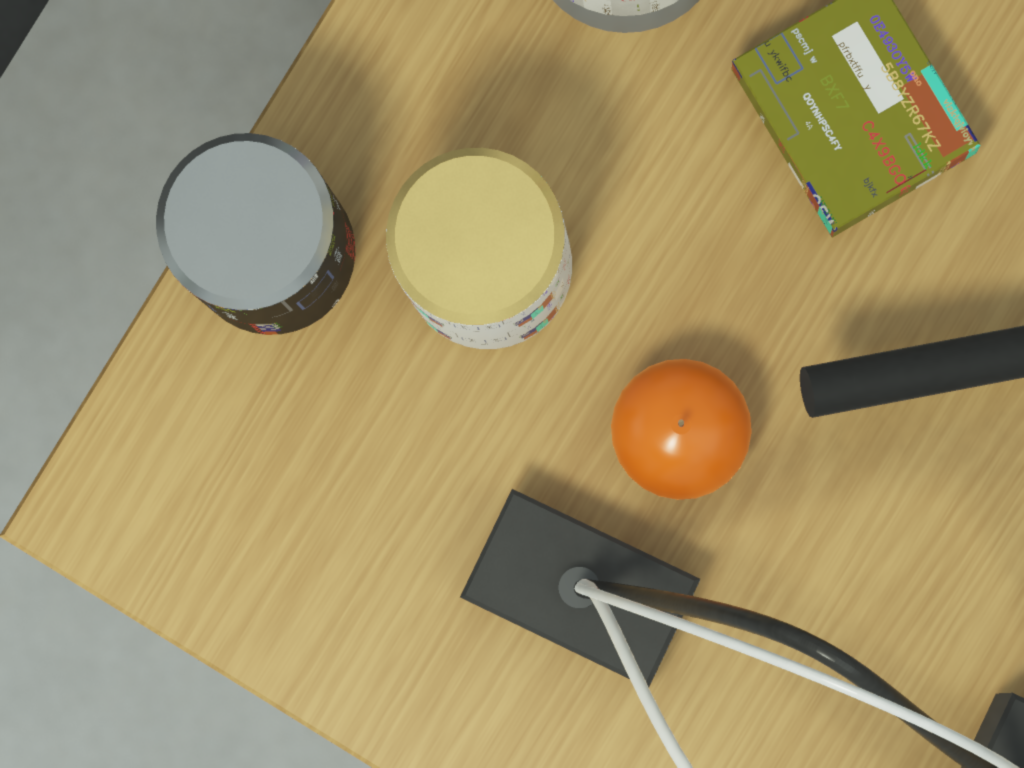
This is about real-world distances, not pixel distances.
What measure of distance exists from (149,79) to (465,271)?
1083mm

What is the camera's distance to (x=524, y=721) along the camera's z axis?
1.582 meters

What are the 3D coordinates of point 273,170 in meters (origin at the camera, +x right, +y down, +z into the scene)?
(-0.099, -0.088, 1.497)

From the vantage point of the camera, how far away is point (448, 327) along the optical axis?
1.524 m

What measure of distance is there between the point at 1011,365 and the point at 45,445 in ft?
3.688

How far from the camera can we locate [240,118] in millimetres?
2529

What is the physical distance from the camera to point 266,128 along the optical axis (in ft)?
5.285

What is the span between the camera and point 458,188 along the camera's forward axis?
1493 mm

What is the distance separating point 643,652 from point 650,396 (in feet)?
0.361

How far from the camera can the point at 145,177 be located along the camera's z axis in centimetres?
252.8

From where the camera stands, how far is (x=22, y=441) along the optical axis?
2516 millimetres

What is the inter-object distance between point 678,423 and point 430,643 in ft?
0.515

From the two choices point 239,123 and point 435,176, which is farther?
point 239,123

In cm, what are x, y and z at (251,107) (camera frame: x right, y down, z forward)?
(-18.2, -19.3, 252.9)

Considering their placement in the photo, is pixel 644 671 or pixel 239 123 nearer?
pixel 644 671

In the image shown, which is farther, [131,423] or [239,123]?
[239,123]

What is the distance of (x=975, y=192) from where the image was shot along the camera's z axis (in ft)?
5.227

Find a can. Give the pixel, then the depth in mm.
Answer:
[255,234], 1495 mm
